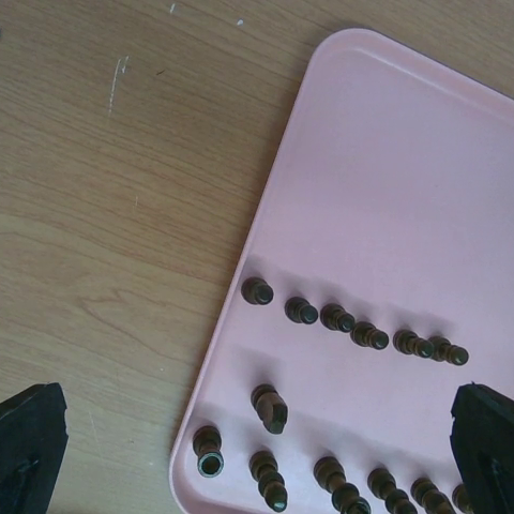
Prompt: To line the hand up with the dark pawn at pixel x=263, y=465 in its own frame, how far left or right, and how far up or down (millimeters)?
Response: right: 3 and down: 138

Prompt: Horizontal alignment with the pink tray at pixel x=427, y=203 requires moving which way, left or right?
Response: right

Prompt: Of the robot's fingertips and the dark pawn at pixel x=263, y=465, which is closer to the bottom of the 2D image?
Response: the dark pawn at pixel x=263, y=465

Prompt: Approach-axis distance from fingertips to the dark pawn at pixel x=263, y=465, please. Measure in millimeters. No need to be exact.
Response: 97

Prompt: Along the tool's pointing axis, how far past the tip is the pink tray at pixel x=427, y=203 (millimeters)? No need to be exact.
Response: 190

